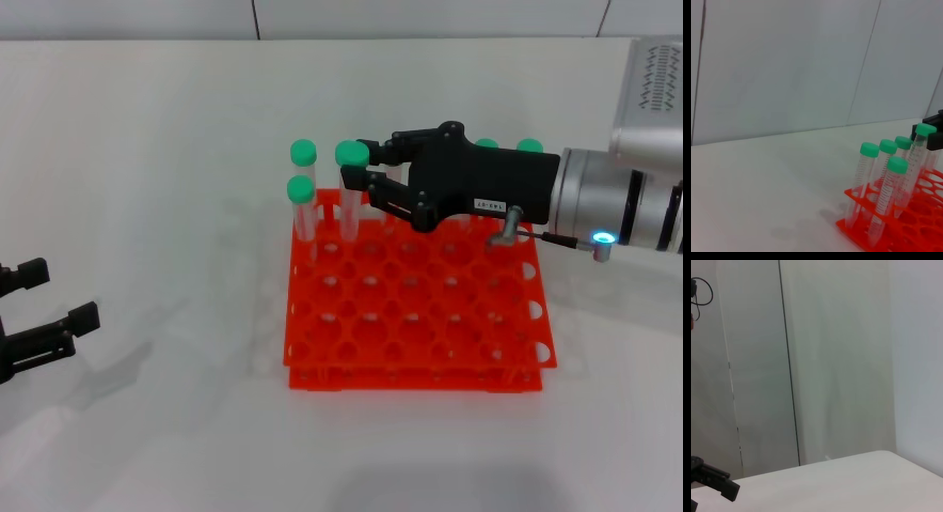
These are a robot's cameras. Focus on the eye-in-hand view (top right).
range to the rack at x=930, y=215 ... 389 millimetres
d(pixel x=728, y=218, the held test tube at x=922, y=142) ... 249 millimetres
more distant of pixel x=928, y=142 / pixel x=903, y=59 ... Pixel x=903, y=59
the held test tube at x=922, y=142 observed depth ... 394 millimetres
